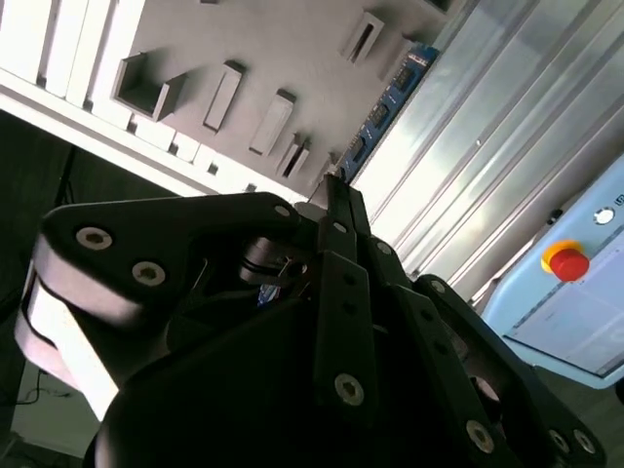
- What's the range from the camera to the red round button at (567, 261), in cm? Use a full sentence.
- The distance between the lens and the red round button at (567, 261) is 33.6 cm.
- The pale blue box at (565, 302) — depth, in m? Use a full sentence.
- The range from the camera to the pale blue box at (565, 302) is 0.388 m.
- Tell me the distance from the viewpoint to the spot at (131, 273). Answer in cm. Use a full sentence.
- The distance between the lens and the spot at (131, 273) is 7.2 cm.
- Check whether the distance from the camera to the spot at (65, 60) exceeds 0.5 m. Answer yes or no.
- No
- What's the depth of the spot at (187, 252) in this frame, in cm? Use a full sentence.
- The spot at (187, 252) appears at a camera distance of 8.5 cm.
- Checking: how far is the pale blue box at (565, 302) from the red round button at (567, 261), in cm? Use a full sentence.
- Measured in 3D, the distance from the pale blue box at (565, 302) to the red round button at (567, 261) is 7.7 cm.
